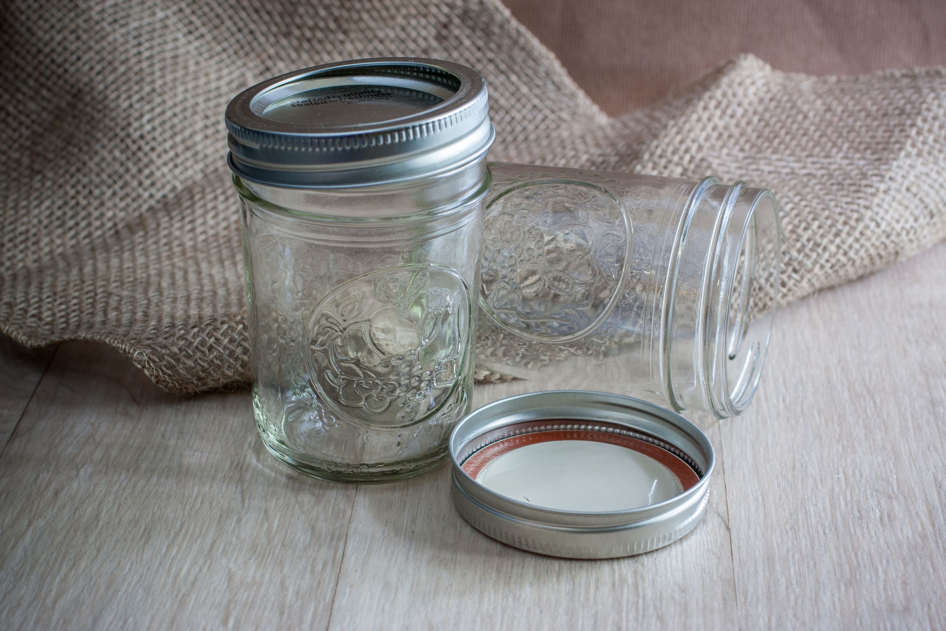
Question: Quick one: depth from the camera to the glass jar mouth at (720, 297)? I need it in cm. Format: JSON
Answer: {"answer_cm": 41.6}

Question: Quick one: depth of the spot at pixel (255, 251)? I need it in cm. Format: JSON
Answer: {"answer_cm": 39.5}

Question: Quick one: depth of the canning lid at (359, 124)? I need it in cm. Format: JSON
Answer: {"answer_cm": 35.7}

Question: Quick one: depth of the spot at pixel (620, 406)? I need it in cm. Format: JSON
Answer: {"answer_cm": 41.8}

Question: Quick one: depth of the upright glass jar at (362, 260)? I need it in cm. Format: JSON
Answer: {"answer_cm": 38.4}

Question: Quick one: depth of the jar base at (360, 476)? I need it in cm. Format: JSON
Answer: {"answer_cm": 40.7}

